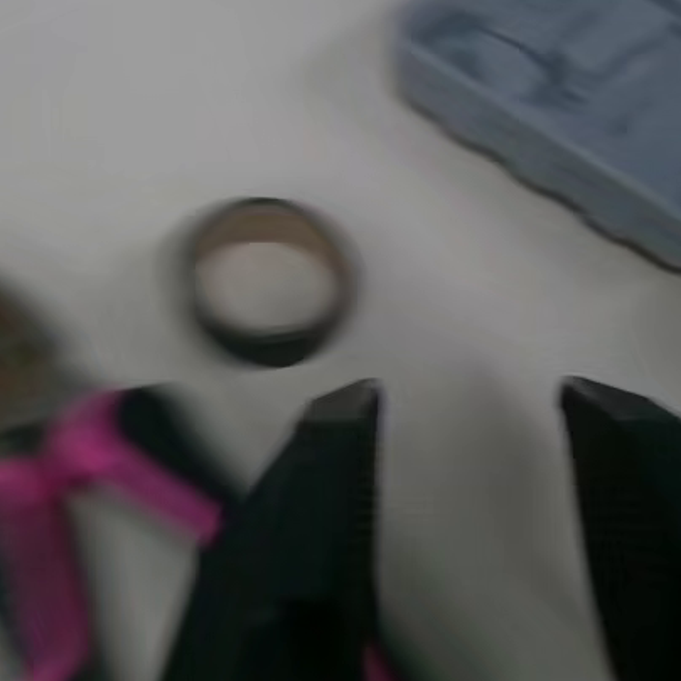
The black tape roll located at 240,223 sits 167 mm from the camera.
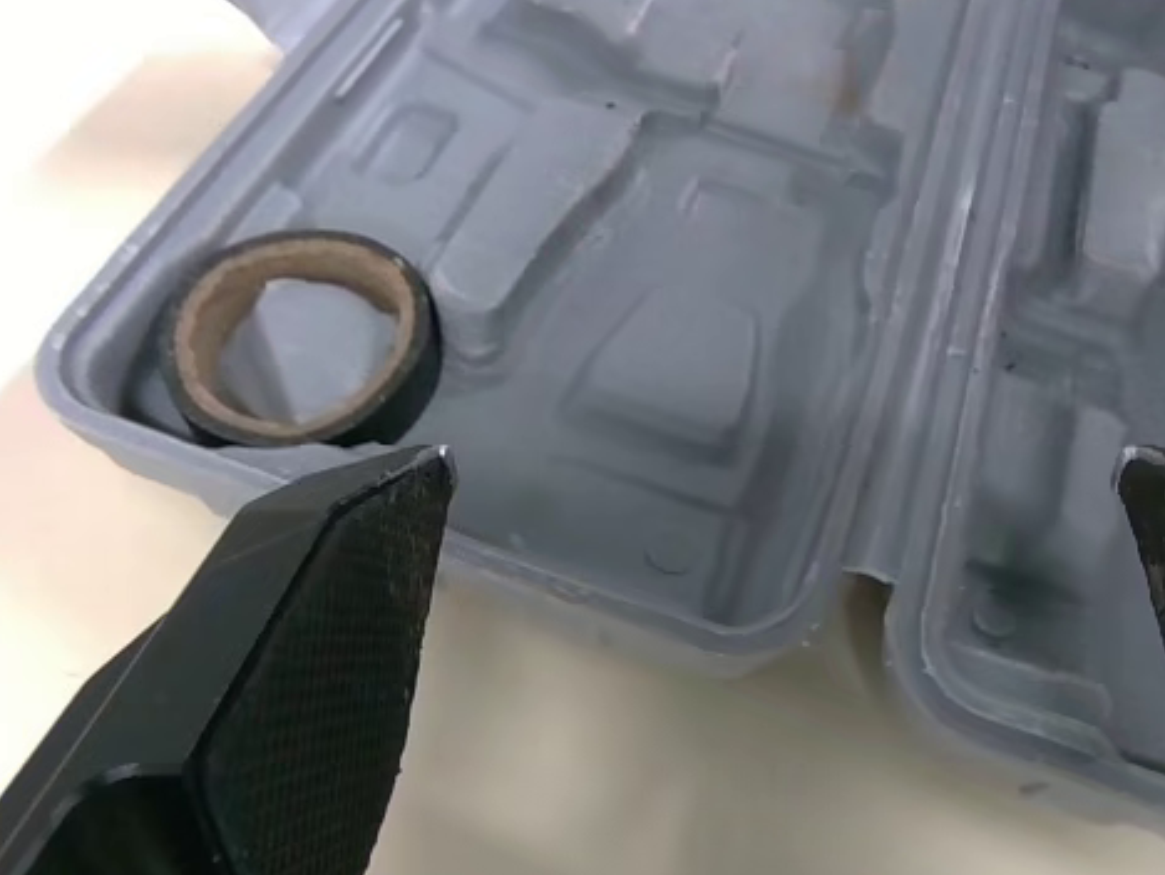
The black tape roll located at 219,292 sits 158 mm from the camera.
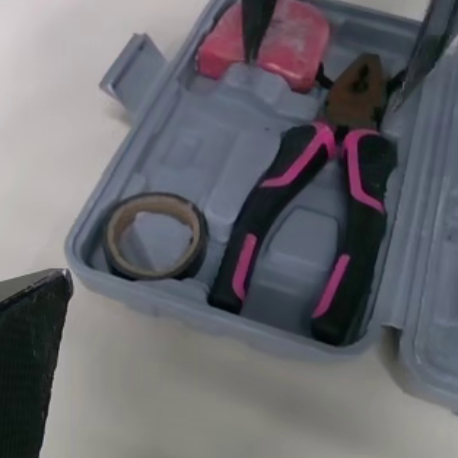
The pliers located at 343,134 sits 260 mm from the camera.
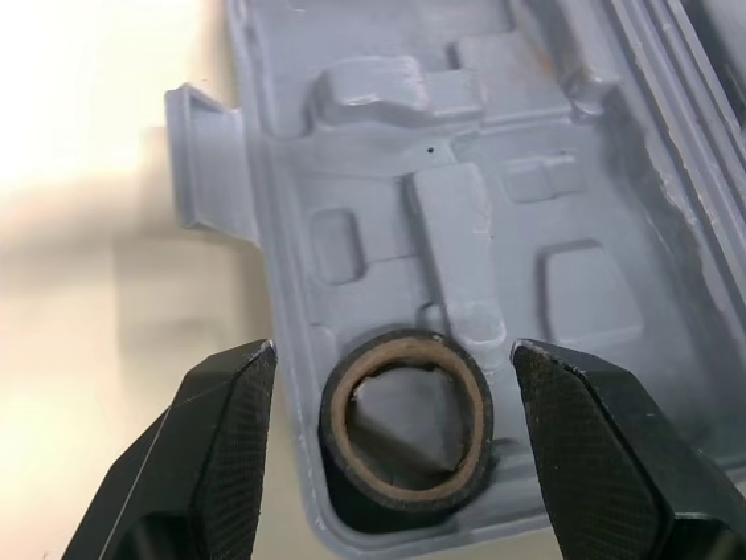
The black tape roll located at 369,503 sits 119 mm from the camera.
